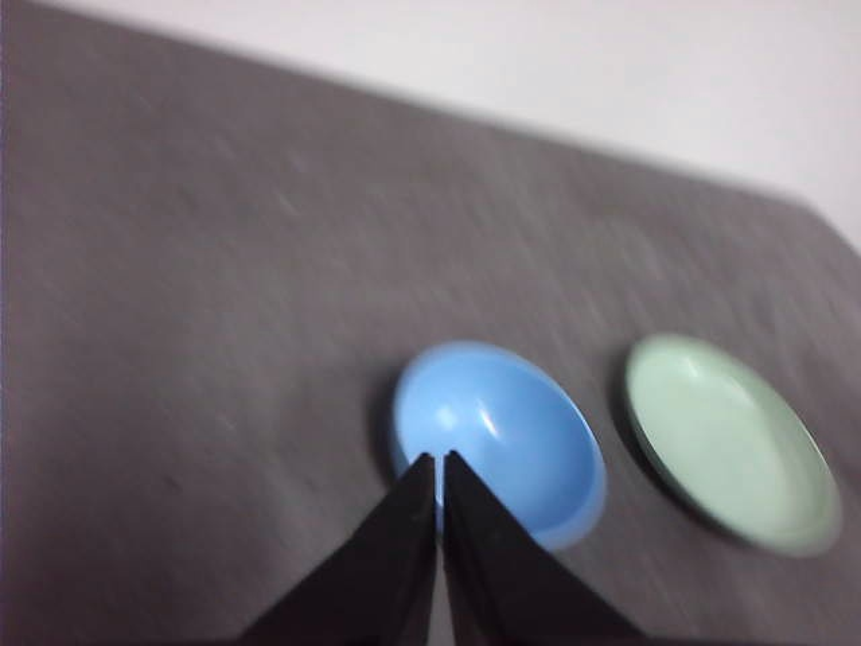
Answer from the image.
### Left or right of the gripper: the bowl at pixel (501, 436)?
right

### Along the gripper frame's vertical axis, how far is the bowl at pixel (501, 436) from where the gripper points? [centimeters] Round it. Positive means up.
-15

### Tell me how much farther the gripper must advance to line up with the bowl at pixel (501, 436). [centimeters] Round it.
26

